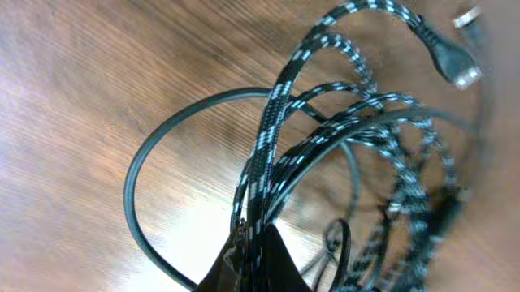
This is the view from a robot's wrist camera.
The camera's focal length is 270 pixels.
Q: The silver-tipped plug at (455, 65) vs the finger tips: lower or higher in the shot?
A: Higher
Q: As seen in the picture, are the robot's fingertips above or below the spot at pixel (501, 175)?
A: Below
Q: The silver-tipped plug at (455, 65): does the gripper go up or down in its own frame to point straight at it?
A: Up
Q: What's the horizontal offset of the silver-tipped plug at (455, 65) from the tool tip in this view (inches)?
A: Right by 5.1 in
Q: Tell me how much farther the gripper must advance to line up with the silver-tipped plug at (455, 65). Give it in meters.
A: 0.109 m
